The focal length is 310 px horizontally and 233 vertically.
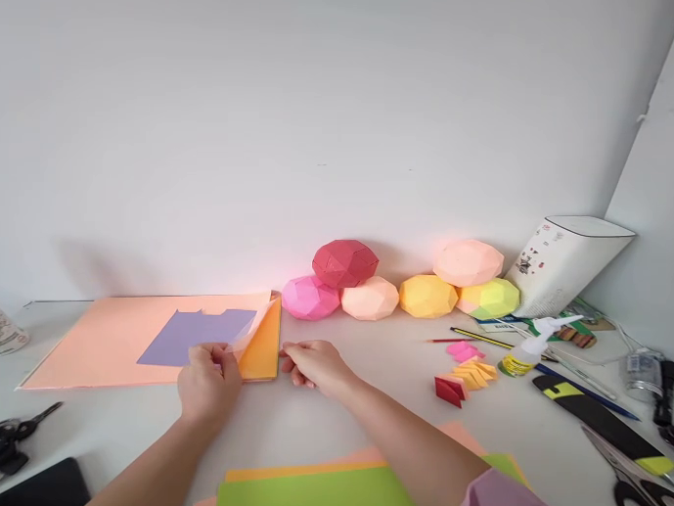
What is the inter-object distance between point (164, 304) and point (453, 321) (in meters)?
0.490

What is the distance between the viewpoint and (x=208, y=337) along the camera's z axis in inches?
17.88

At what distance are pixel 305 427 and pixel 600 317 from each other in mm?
551

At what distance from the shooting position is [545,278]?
493 millimetres

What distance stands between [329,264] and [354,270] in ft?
0.120

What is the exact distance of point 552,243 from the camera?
479 millimetres

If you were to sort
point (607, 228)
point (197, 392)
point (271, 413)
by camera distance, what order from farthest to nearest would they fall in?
1. point (607, 228)
2. point (271, 413)
3. point (197, 392)

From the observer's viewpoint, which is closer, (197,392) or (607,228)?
(197,392)

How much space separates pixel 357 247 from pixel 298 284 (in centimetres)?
11.7

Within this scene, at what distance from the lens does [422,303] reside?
1.612ft

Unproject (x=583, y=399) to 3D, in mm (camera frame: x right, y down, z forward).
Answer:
(304, 242, 387)

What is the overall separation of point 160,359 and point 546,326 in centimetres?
50.2

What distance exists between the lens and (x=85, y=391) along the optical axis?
0.352 meters

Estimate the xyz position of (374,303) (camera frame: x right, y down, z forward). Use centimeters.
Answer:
(5.5, 10.2, 46.9)

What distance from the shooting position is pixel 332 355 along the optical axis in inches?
14.23

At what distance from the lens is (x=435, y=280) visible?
0.505 meters

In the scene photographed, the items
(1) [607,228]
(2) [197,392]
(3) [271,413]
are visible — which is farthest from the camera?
(1) [607,228]

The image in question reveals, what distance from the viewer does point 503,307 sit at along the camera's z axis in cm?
49.6

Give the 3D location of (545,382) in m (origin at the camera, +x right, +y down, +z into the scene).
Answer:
(0.272, 0.227, 0.408)

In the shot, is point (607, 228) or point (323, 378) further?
point (607, 228)

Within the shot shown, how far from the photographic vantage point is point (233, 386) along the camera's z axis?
32.0cm

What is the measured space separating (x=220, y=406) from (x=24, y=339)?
1.203 ft

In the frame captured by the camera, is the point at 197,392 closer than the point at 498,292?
Yes
